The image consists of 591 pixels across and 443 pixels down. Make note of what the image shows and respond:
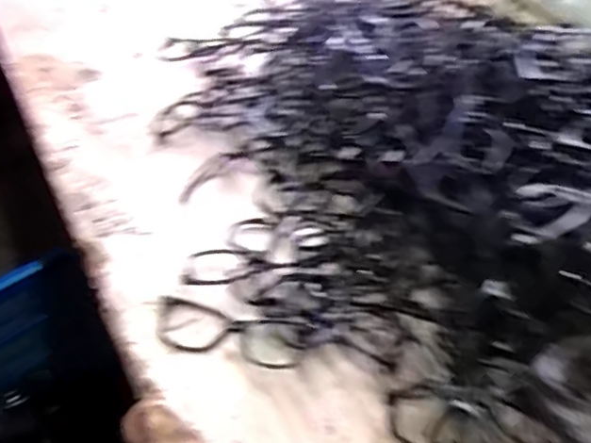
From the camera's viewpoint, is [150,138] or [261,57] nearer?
[150,138]

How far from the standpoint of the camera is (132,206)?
2.184 feet

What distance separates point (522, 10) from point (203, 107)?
438 mm

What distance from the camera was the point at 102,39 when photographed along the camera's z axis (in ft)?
2.864

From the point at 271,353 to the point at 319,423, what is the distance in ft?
0.245

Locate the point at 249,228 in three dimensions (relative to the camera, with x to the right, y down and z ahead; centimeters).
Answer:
(-5.0, 0.8, 64.8)

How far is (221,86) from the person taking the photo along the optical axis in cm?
79.7

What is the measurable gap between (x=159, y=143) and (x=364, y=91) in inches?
10.05

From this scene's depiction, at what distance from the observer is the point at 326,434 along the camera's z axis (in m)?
0.508

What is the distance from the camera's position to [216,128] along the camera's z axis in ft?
2.417

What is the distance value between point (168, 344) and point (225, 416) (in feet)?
0.287

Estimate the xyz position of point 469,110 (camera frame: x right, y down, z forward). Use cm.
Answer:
(16.3, -10.4, 57.4)

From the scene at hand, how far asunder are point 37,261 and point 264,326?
2.177 feet

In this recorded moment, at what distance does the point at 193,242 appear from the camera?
24.62 inches

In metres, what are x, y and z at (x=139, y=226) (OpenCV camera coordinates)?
(-0.169, 0.006, 0.647)

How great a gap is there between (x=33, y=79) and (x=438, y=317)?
602 mm

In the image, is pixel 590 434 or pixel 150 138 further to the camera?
pixel 150 138

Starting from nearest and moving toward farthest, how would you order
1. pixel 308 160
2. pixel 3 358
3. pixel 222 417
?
pixel 222 417 < pixel 308 160 < pixel 3 358

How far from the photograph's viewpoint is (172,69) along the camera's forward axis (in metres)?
0.837

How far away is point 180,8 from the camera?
92.7 cm

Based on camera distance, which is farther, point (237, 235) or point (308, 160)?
point (308, 160)

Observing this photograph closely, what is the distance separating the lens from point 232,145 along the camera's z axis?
0.713 meters

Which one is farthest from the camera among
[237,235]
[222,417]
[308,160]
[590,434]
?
[308,160]
